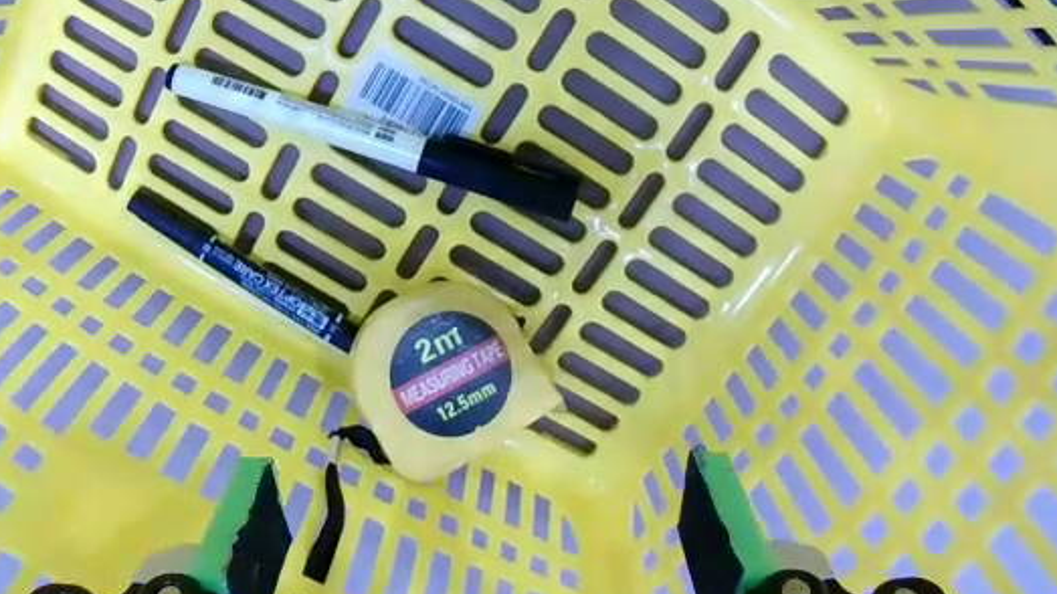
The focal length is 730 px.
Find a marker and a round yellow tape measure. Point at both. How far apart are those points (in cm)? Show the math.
Marker: pixel (459, 160), depth ≈ 22.3 cm
Round yellow tape measure: pixel (449, 376), depth ≈ 22.6 cm
Difference in the image plane ≈ 6.7 cm
Depth difference = 22.6 − 22.3 = 0.3 cm
Total distance = √(difference in the image plane² + depth difference²) = √(6.7² + 0.3²) = 6.7 cm
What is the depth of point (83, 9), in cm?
22.2
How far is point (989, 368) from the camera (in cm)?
14.9
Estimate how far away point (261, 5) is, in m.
0.222
